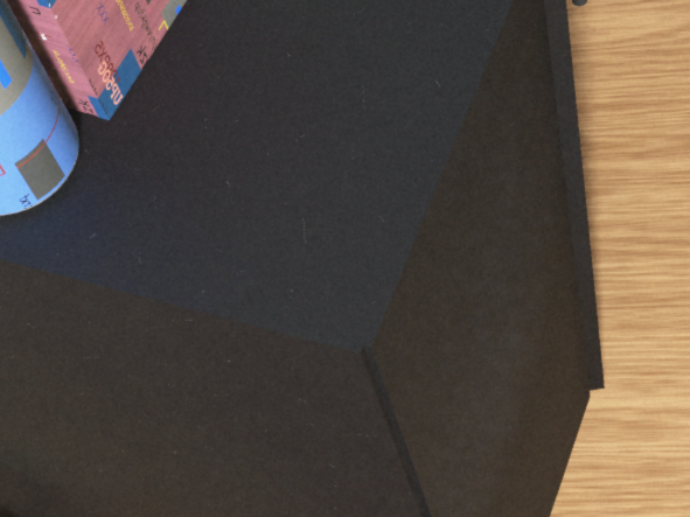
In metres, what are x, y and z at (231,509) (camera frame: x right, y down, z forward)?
(-0.066, 0.147, 0.916)

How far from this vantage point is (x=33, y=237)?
2.340ft

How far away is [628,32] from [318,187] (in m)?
0.690

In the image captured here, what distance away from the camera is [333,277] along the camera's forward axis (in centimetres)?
67.3

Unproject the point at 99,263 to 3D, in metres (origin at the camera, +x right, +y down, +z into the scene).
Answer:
(-0.110, 0.002, 0.699)

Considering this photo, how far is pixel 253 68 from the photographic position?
29.17 inches

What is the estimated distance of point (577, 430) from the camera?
3.733 feet

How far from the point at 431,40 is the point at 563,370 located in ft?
1.219

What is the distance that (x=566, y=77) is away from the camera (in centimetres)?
84.3

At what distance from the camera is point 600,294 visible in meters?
1.199

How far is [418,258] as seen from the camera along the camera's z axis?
2.247 feet

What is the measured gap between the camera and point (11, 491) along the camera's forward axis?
1082 mm

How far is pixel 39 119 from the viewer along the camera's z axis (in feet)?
2.257

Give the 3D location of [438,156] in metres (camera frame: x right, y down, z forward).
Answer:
(0.041, -0.045, 0.694)
